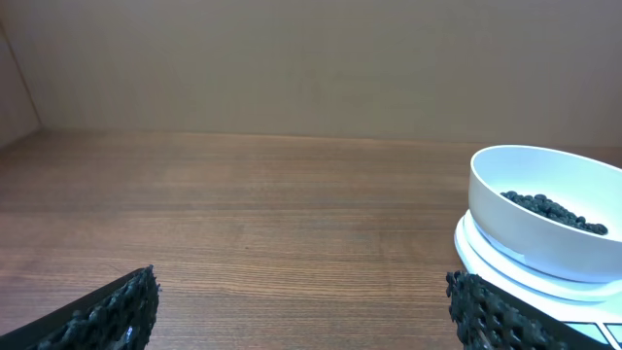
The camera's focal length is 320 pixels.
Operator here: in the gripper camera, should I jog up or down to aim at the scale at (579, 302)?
down

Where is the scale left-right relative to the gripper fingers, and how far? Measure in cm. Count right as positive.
+22.9

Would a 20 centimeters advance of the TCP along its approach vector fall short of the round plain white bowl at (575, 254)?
no

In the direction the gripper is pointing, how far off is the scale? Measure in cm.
12.1

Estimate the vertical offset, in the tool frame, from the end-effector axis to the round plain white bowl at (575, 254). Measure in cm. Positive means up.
-8.5

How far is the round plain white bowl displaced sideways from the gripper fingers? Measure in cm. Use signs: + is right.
+20.1

